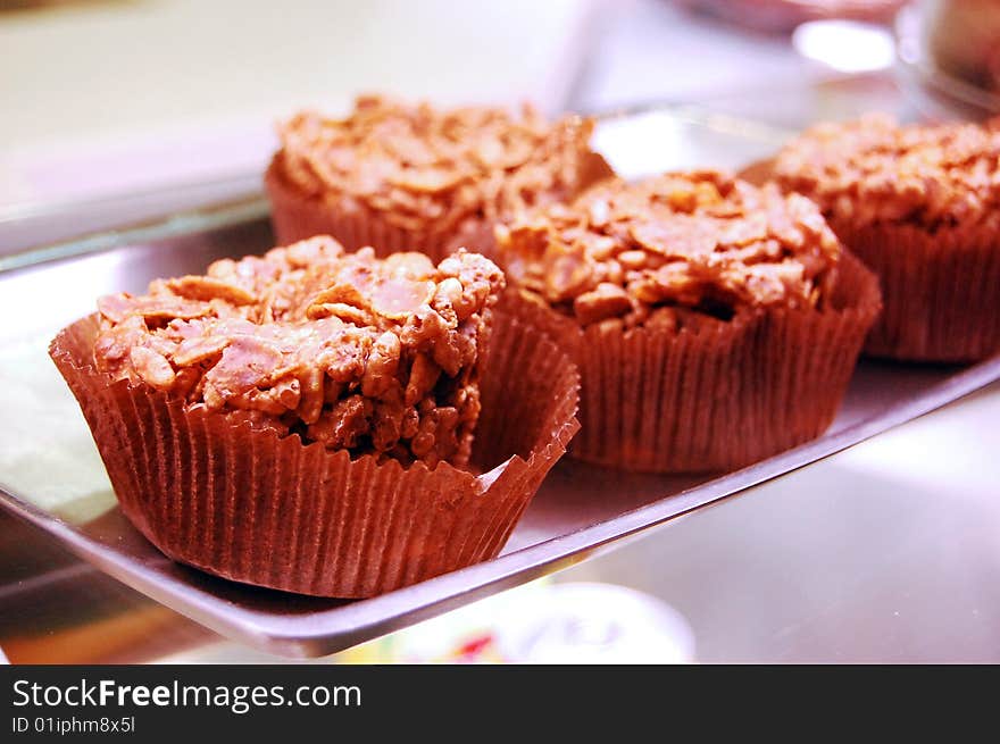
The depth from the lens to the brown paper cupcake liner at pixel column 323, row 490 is 30.0 cm.
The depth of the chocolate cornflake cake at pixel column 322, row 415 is 29.7 cm.
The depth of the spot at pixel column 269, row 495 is 30.3 cm.
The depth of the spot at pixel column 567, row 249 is 35.7 cm.
